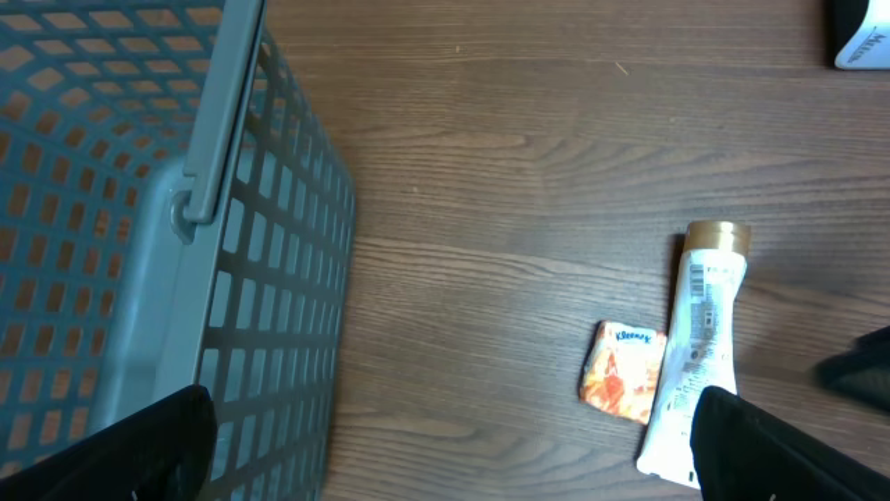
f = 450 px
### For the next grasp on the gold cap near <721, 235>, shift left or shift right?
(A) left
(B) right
(B) right

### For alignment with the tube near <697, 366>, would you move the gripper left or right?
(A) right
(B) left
(A) right

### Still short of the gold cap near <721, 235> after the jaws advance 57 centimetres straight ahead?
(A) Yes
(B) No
(B) No

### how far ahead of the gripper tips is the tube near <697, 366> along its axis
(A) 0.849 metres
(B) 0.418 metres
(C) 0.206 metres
(C) 0.206 metres

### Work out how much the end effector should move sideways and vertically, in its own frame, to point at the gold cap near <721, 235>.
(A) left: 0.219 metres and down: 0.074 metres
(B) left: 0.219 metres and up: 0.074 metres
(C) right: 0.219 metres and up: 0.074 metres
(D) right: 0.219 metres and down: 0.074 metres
(D) right: 0.219 metres and down: 0.074 metres

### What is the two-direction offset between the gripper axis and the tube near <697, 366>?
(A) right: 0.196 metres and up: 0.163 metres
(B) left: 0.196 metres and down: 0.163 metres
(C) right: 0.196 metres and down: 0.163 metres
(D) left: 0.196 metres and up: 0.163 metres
(C) right: 0.196 metres and down: 0.163 metres

